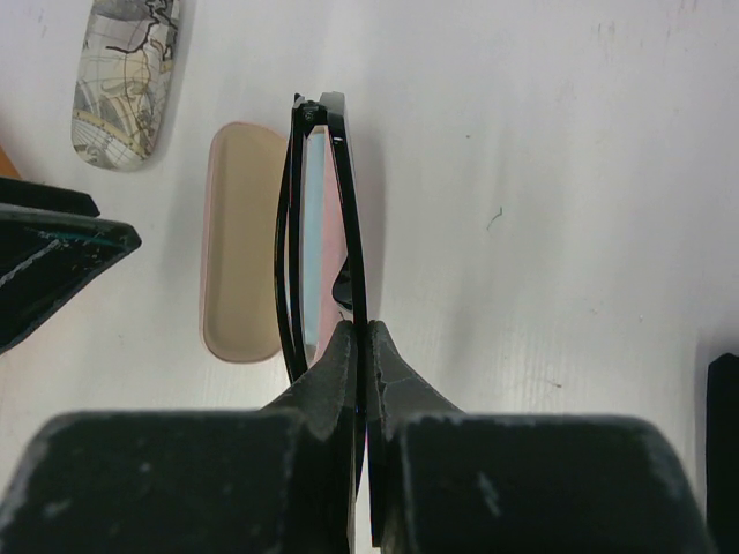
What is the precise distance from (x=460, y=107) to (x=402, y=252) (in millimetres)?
105

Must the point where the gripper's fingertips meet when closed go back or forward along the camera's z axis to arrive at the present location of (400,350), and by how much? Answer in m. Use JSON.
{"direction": "forward", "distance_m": 0.150}

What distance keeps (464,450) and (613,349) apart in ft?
0.911

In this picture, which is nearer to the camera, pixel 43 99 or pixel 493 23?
pixel 493 23

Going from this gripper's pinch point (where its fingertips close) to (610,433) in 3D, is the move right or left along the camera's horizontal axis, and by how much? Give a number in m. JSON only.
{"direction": "right", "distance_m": 0.020}

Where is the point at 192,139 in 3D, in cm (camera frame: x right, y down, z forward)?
(-13.8, -10.9, 35.0)

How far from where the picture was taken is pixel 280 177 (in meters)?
0.314

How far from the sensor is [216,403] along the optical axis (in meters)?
0.328

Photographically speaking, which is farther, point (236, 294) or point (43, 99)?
point (43, 99)

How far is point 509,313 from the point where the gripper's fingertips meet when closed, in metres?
0.164

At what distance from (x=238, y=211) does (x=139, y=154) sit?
11.0 centimetres

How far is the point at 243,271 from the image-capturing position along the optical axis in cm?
29.4

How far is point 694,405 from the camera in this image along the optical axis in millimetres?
258

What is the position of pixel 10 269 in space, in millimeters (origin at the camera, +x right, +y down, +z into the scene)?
(-143, -4, 178)

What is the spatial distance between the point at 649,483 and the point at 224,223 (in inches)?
11.17

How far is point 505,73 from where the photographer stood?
0.299 meters

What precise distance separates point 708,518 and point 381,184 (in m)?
0.275

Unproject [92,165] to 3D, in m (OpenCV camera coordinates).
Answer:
(-0.212, -0.087, 0.343)

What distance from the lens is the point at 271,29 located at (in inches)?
13.46

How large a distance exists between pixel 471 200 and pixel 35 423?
38.4 cm

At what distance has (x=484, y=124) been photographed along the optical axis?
0.981ft

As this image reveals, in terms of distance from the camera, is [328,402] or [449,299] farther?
[449,299]

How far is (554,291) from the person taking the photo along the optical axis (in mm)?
281

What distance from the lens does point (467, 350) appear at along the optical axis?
0.290 metres

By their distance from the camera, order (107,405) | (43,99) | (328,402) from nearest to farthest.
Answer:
1. (328,402)
2. (107,405)
3. (43,99)

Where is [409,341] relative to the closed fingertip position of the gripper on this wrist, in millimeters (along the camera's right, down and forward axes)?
(28, 25, 150)

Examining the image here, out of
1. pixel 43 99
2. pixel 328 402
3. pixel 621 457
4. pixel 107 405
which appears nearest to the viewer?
pixel 621 457
